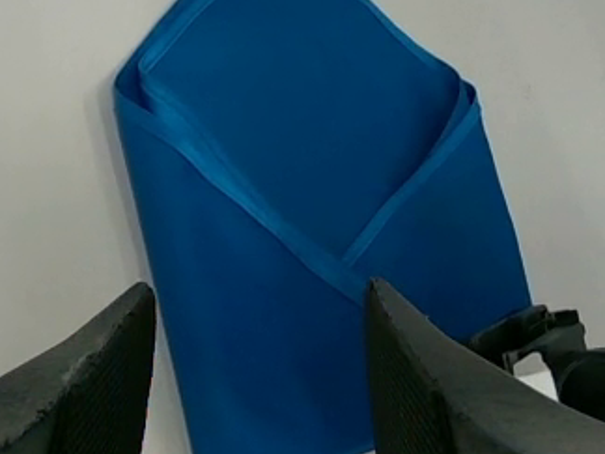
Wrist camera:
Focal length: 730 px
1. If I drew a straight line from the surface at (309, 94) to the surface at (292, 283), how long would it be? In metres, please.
0.121 m
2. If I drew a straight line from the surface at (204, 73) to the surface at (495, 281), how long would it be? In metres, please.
0.221 m
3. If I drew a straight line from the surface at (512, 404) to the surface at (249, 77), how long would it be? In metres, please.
0.360 m
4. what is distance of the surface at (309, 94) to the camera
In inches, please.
17.6 in
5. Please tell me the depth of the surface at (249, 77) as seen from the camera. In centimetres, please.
42.7 cm
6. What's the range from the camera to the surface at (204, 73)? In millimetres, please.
413 mm
